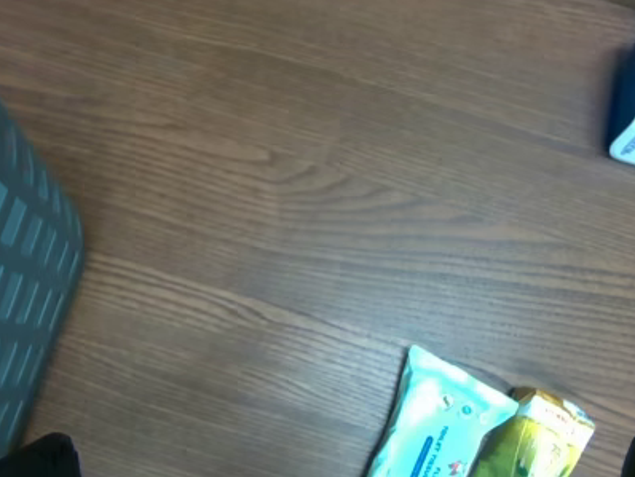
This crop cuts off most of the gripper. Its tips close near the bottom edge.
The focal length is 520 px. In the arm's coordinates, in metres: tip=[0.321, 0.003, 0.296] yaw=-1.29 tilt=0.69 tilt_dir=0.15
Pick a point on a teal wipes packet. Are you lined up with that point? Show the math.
Teal wipes packet: pixel (447, 409)
Going straight down, the gripper lands at: (294, 417)
Error right in the image ≈ 0.109 m
Error up in the image ≈ 0.008 m
Image right, in the arm's axes = (cos(yaw), sin(yaw)) = (cos(-1.29), sin(-1.29)) = (0.277, -0.961)
Image up, in the arm's axes = (-sin(yaw), cos(yaw)) = (0.961, 0.277)
Move = error right × image right + error up × image up = 0.109 × (0.277, -0.961) + 0.008 × (0.961, 0.277) = (0.038, -0.103) m
Target = tip + move = (0.321, 0.003) + (0.038, -0.103) = (0.359, -0.100) m
Length of the move = √(0.038² + (-0.103)²) = 0.110 m
Lined up (within 0.02 m)? 0.110 ≥ 0.02, so no
